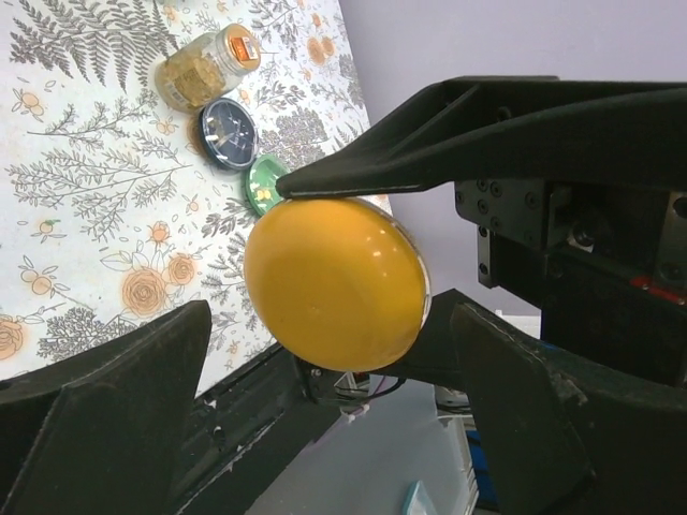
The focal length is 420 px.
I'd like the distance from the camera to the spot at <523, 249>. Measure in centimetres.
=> 18 centimetres.
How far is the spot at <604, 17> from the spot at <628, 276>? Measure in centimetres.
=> 60 centimetres.
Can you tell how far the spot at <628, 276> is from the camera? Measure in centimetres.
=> 13 centimetres.
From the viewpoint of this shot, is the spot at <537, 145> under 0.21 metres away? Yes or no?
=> Yes.
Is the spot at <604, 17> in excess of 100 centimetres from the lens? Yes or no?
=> No.
